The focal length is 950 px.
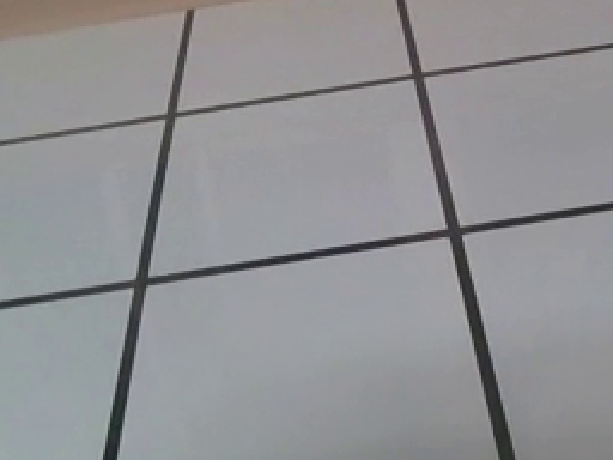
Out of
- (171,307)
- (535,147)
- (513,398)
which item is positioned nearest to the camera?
(513,398)

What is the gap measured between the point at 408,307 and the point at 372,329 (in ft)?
0.04

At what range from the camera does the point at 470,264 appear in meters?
0.28

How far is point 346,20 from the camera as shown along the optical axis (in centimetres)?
42.5

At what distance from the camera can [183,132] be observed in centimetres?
37.3

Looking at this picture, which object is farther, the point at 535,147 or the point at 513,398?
the point at 535,147

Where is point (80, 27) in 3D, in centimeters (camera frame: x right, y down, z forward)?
(-10.8, -9.8, 46.5)

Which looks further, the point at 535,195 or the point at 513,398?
the point at 535,195

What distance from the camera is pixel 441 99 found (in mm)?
358

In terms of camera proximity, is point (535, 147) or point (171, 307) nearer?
point (171, 307)

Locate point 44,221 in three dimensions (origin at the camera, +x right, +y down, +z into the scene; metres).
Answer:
(-0.090, -0.003, 0.342)

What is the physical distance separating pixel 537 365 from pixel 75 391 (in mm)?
128

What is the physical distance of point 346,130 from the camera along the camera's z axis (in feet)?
1.16

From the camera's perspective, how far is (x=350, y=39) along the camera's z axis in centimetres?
41.0

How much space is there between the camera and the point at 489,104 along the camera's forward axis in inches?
13.75

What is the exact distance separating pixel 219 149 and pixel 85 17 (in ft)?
0.56

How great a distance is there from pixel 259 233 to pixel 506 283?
8.5 cm

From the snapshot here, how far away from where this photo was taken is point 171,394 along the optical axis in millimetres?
265

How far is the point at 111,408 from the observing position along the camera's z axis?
266 millimetres

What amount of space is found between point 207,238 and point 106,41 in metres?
0.17

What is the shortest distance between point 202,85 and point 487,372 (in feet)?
0.66

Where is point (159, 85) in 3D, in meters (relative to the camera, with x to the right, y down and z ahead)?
(-0.061, -0.061, 0.405)

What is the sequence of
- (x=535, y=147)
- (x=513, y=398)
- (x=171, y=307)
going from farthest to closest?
1. (x=535, y=147)
2. (x=171, y=307)
3. (x=513, y=398)
